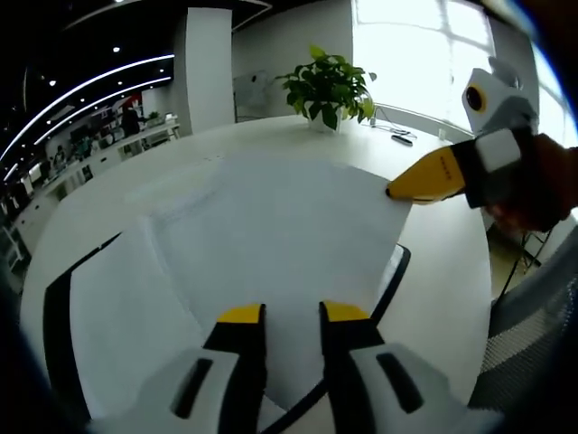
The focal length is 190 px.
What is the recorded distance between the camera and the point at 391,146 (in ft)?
1.924

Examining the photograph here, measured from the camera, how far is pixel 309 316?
0.122 meters

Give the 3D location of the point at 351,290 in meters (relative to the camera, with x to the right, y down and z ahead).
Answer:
(0.049, 0.059, 0.139)

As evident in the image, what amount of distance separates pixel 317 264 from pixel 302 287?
0.026 meters

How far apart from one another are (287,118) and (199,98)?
188.5 centimetres

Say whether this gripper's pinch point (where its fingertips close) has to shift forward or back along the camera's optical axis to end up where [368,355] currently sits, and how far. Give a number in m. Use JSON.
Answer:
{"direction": "back", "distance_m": 0.064}

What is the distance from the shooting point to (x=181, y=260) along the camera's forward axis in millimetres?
165

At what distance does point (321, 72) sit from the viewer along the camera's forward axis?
22.03 inches

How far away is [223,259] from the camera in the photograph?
0.169 m

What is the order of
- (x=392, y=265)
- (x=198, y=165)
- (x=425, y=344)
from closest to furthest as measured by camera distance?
(x=425, y=344), (x=392, y=265), (x=198, y=165)

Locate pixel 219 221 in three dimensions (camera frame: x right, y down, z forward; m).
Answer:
(-0.085, 0.006, 0.216)

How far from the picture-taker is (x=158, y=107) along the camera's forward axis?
4.354m

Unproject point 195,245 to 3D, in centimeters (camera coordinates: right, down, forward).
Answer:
(-10.1, 3.0, 18.3)

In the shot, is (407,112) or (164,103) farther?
(164,103)

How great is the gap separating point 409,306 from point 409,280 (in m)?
0.031

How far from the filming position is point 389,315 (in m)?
0.130

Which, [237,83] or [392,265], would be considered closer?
[392,265]

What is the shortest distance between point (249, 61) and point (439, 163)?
12.262 feet

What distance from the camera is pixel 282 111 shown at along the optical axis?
2.644 metres

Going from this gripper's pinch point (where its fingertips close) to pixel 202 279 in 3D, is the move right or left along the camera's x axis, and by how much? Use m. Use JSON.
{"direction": "left", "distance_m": 0.082}

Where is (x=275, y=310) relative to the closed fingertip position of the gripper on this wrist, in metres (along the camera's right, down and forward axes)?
(-0.015, 0.009, 0.010)

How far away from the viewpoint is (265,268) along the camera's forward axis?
0.515 ft

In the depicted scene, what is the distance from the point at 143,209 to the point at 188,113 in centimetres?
257.1

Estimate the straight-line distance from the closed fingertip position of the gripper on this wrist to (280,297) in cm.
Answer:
2.0

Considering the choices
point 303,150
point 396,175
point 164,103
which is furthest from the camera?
point 164,103

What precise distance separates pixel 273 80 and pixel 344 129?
2453 mm

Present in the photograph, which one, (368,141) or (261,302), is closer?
(261,302)
